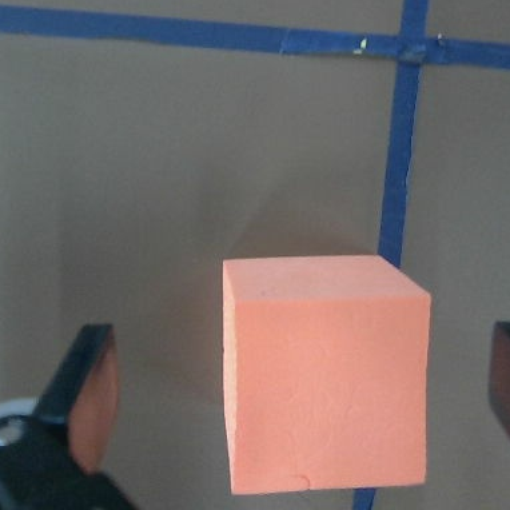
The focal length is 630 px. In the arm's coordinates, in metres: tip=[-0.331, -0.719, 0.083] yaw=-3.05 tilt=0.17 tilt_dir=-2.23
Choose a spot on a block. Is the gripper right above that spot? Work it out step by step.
Block: at (327, 333)
Where the gripper would land: (288, 312)
Gap right in the image ≈ 0.011 m
Gap up in the image ≈ -0.007 m
Image right, in the arm's axes = (cos(yaw), sin(yaw)) = (cos(-3.05), sin(-3.05)) = (-0.996, -0.091)
Image up, in the arm's axes = (-sin(yaw), cos(yaw)) = (0.091, -0.996)
Move = gap right · image right + gap up · image up = 0.011 · (-0.996, -0.091) + (-0.007) · (0.091, -0.996) = (-0.012, 0.006) m
New position = tip + move = (-0.331, -0.719) + (-0.012, 0.006) = (-0.343, -0.713) m
Distance to move = √((-0.012)² + 0.006²) = 0.013 m
Lined up (within 0.02 m)? 0.013 < 0.02, so yes
